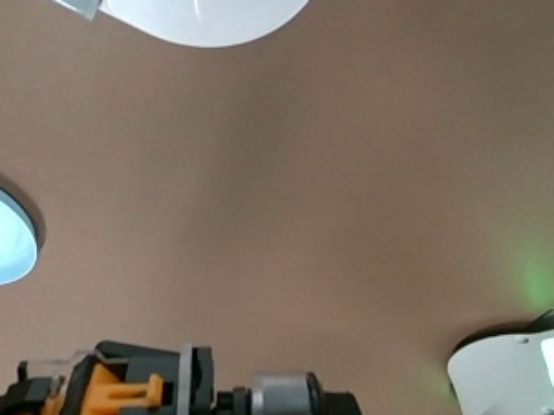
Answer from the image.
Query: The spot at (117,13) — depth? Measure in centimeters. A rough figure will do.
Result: 34
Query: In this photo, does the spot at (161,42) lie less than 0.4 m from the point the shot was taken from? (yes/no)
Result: no
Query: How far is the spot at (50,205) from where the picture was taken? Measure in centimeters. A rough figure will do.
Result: 69
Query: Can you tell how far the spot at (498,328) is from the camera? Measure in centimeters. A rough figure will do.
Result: 79
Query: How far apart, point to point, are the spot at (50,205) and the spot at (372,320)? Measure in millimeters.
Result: 370
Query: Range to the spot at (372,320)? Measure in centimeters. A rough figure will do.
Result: 80
